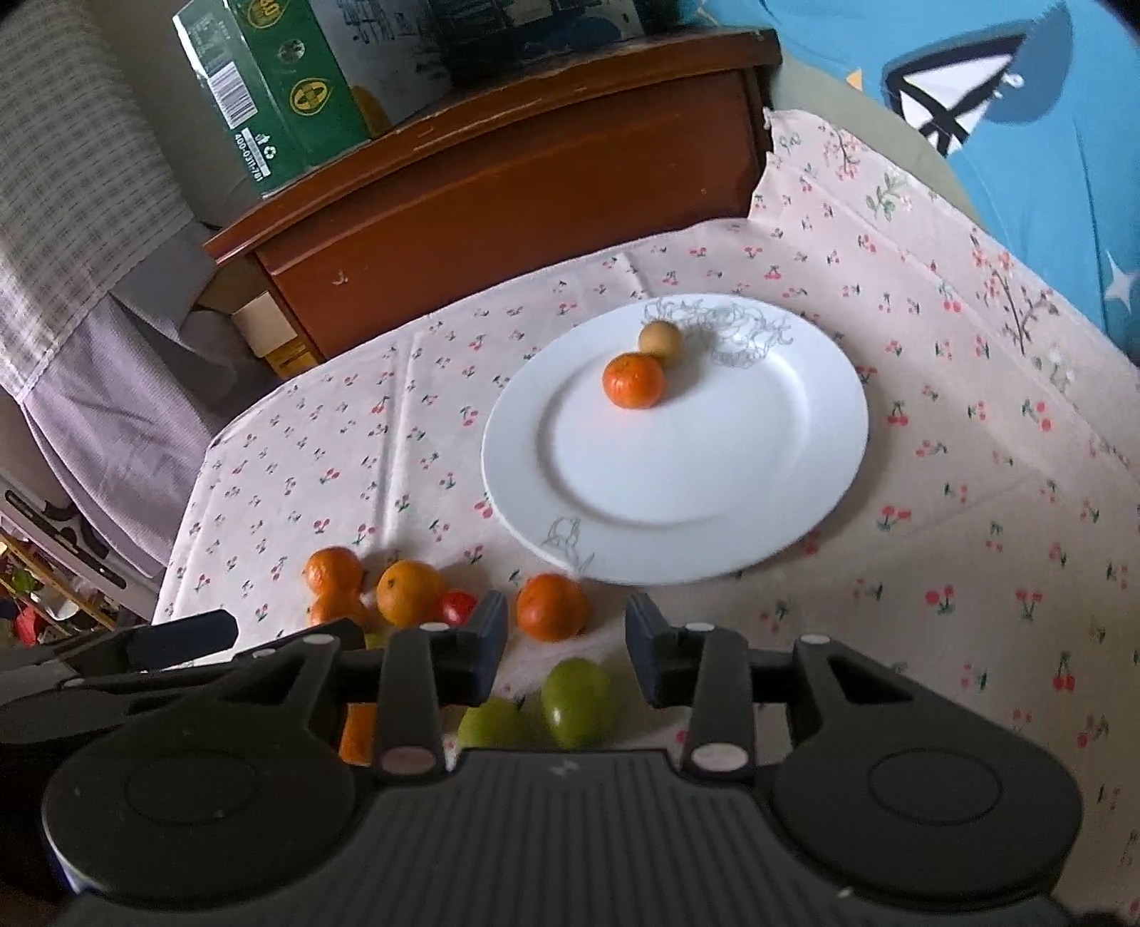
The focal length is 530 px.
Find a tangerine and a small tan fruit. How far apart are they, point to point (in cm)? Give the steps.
Tangerine: at (551, 606), depth: about 20.5 cm
Small tan fruit: at (661, 341), depth: about 28.3 cm
Difference across the image: about 13.9 cm
Depth difference = 28.3 - 20.5 = 7.8 cm
Straight-line distance = sqrt(difference across the image^2 + depth difference^2) = sqrt(13.9^2 + 7.8^2) = 15.9 cm
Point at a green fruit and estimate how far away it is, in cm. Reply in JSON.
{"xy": [576, 703], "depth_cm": 17.4}
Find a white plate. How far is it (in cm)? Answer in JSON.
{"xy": [677, 456], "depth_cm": 25.7}
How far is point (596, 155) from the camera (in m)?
0.35
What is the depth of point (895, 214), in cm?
22.8
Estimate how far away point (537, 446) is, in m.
0.29
